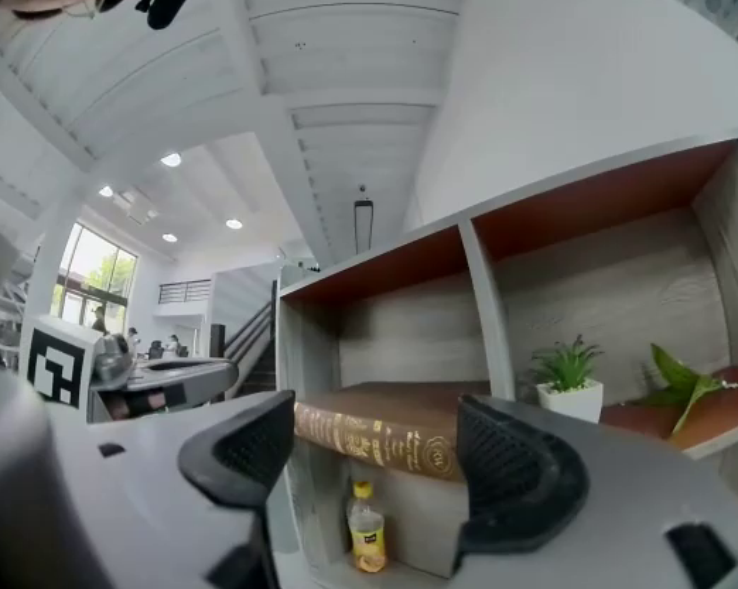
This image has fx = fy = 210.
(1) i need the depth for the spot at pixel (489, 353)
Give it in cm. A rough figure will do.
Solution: It's 14cm away.
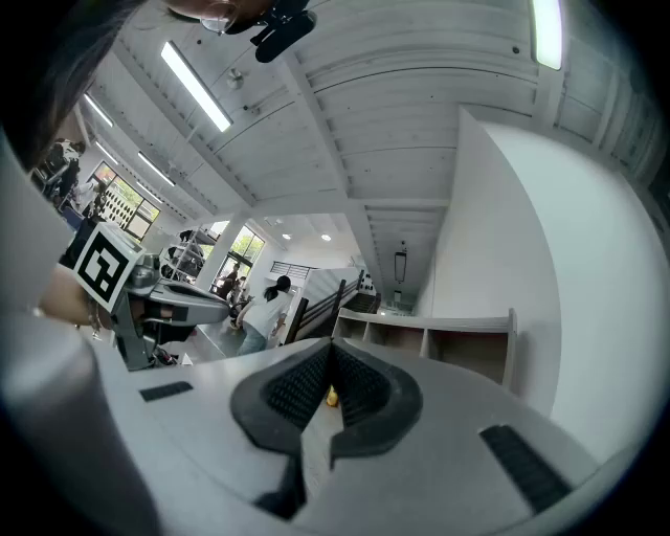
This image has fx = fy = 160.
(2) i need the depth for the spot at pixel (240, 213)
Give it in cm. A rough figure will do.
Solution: It's 300cm away.
